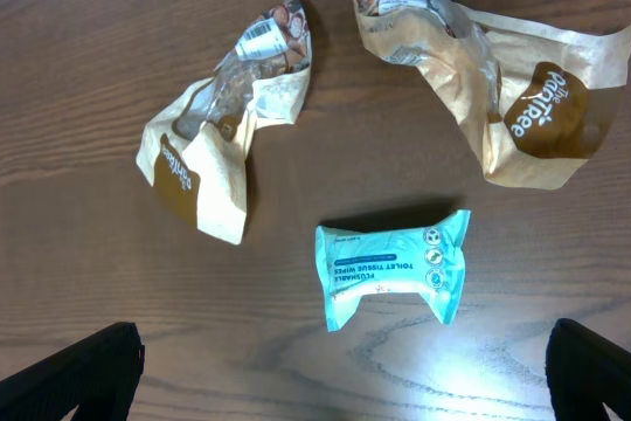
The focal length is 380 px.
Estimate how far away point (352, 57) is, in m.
0.330
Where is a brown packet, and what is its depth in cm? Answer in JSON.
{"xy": [526, 77], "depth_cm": 26.0}
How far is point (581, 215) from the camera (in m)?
0.285
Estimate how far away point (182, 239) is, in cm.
38.1
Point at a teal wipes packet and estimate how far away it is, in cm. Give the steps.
Location: (404, 261)
Edge pixels: (319, 275), (465, 266)
Apparent size = √((465 − 319)² + (275 − 266)²) = 146 px
Physical size ≈ 11.2 cm
Depth = focal length × physical size ÷ apparent size = 380 × 11.2 ÷ 146 = 29.2 cm
